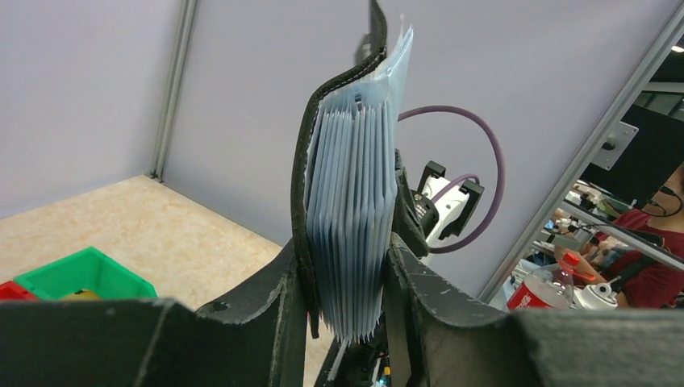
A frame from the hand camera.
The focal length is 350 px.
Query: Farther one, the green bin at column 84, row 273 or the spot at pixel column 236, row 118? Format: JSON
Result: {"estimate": "spot at pixel column 236, row 118"}
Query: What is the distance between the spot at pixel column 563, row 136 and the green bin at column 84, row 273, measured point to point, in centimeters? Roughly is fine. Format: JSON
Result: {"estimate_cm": 99}
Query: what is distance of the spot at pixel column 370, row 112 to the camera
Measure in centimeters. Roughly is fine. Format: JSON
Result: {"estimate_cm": 12}
